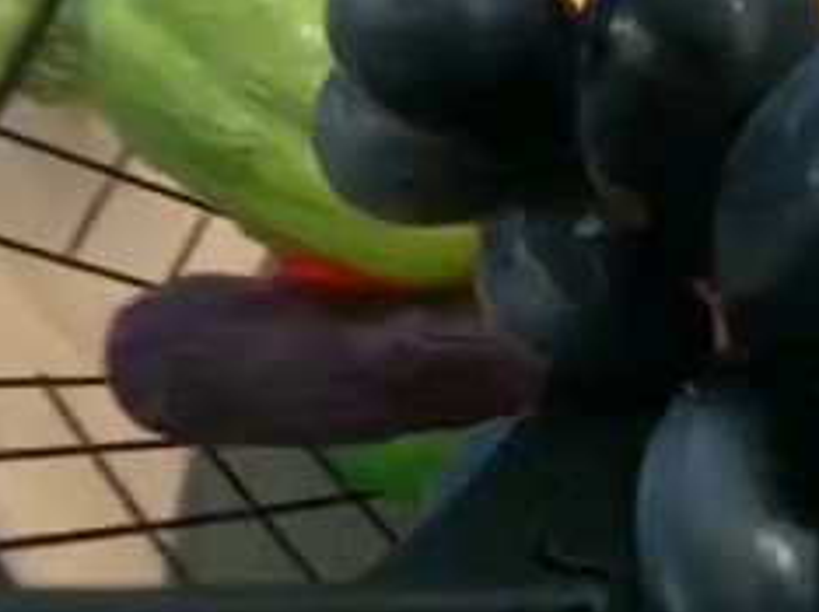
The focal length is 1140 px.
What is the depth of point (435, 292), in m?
0.227
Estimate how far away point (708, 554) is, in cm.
6.5
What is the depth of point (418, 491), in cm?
27.4
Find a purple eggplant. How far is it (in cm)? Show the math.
Position in the image: (253, 361)
Edge pixels: (321, 446), (325, 299)
Span in pixels = sqrt((325 - 321)**2 + (446 - 299)**2) = 147 px
True span ~ 3.2 cm
Depth = focal length * true span / span in pixels = 1140 * 3.2 / 147 = 24.8 cm
